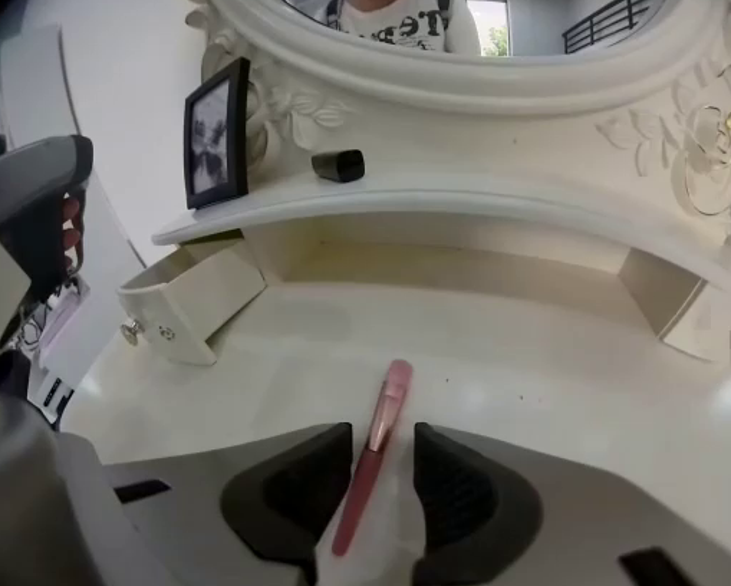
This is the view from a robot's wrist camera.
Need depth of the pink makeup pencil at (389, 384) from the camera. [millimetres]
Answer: 117 mm.
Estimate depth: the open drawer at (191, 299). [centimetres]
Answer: 15 cm.
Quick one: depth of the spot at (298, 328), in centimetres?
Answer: 17 cm.
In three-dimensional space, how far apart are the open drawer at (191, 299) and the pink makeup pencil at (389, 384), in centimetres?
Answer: 16 cm.
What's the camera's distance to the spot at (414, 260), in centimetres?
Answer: 22 cm.
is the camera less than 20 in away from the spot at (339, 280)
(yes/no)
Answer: Yes.
